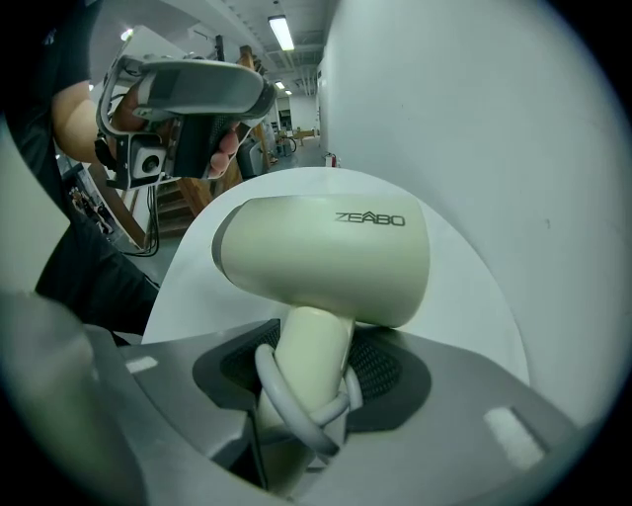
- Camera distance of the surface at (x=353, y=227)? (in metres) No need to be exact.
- Approx. 0.07 metres
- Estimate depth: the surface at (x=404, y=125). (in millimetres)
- Approx. 333 millimetres
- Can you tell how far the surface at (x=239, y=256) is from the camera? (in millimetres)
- Approx. 89 millimetres
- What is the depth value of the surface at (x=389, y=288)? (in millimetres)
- Approx. 66 millimetres
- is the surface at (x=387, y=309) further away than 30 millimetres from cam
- Yes
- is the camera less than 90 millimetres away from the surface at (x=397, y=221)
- Yes
